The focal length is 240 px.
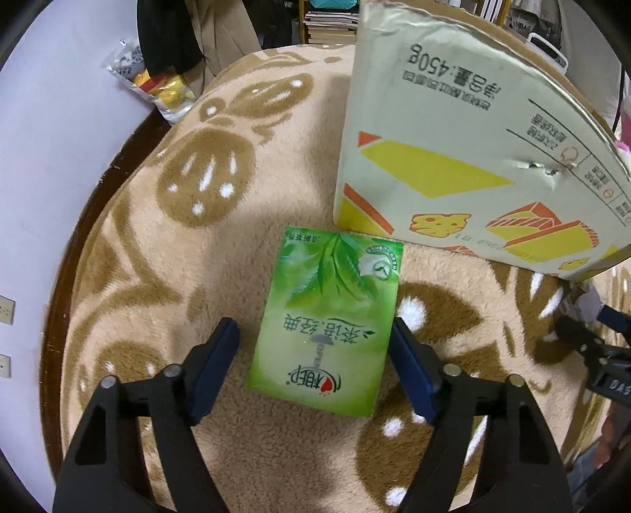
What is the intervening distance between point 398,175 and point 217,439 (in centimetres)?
15.4

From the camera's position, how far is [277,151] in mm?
169

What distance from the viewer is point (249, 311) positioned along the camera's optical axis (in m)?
0.127

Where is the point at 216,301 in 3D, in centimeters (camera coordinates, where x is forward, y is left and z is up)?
(13.1, 5.5, -2.5)

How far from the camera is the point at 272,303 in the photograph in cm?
9.4

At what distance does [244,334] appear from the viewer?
0.121 m

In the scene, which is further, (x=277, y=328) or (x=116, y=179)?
(x=116, y=179)

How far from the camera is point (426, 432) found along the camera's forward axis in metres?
0.097

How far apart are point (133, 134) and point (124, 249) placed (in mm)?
932

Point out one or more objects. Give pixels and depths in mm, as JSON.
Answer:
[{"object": "beige blanket", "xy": [158, 253], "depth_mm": 146}, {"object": "crinkled snack bag", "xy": [158, 85], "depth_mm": 539}, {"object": "green tissue pack", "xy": [329, 320], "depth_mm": 88}, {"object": "cardboard box", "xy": [465, 150], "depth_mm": 58}]

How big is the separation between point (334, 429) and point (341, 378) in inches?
1.85

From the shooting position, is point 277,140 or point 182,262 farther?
point 277,140

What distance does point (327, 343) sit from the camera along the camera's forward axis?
8.5 cm

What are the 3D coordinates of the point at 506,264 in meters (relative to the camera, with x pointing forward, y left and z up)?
(0.125, -0.130, -0.005)

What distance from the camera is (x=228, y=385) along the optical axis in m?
0.110

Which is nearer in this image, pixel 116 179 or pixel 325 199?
pixel 325 199

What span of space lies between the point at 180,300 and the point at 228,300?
0.036 m

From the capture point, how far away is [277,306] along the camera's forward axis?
9.3cm
